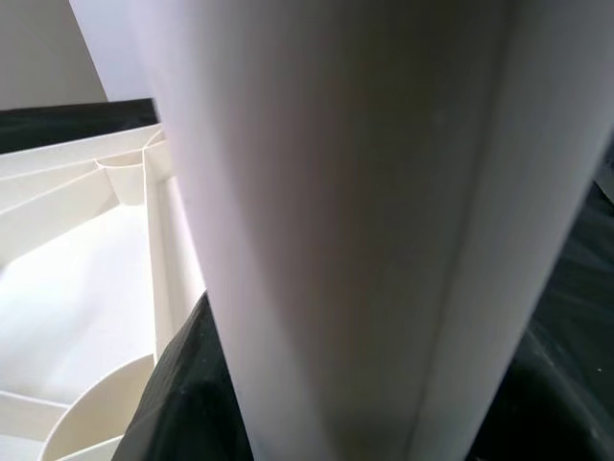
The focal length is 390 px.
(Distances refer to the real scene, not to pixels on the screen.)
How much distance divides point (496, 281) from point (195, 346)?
5.0 centimetres

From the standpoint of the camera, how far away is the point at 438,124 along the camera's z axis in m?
0.045

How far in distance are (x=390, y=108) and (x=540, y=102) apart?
0.020m

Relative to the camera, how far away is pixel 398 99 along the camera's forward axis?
4.4 centimetres

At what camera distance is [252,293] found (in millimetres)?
59

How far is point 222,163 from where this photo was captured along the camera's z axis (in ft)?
0.173

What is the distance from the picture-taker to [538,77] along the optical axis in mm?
46

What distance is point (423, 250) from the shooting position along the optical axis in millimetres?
52

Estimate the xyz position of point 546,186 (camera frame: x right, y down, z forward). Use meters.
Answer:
(0.040, -0.007, 0.064)

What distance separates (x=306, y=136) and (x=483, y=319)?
0.135 ft

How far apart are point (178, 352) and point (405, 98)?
0.052 m

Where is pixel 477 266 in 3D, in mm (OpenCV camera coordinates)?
(25, 6, 57)

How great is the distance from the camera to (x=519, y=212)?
0.058 m

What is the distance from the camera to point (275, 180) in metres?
0.051

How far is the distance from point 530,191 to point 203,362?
57mm

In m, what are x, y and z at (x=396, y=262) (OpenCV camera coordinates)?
(0.012, 0.005, 0.053)

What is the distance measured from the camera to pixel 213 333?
0.218 ft

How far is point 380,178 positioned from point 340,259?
0.013 metres
